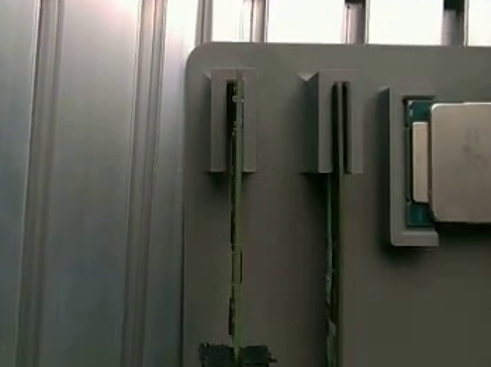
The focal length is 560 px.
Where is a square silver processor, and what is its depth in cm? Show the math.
Pixel: (483, 142)
Edges: (482, 103), (482, 222)
Apparent size = 222 - 103 = 119 px
Actual size ≈ 4.3 cm
Distance = focal length × actual size / apparent size = 560 × 4.3 / 119 = 20.2 cm
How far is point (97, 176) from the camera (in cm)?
21.3
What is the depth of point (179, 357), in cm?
20.9
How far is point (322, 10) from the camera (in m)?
0.219
